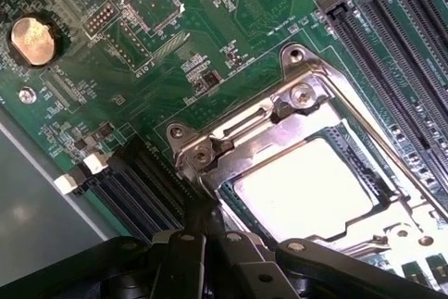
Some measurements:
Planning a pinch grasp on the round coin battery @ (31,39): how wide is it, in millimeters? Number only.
21
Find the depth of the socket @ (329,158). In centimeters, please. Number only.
13.4
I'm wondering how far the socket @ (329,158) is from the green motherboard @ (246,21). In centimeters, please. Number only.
5.9
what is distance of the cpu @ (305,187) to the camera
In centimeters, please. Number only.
14.0
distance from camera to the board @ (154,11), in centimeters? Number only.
13.5
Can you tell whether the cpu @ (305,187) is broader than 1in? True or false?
true
